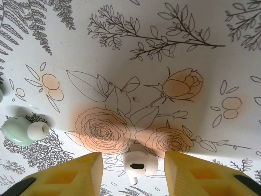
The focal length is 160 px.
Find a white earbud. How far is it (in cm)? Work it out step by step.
Location: (140, 162)
Endpoints: (125, 171), (156, 157)
Size in the image = √((156 − 125)² + (171 − 157)²) = 34 px
Real size ≈ 2.2 cm
Depth = focal length × real size / size in the image = 160 × 2.2 / 34 = 10.4 cm
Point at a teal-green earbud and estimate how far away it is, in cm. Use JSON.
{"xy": [24, 131], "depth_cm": 10.0}
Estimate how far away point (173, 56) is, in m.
0.072
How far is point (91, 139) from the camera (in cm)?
10.8
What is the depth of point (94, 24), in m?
0.072
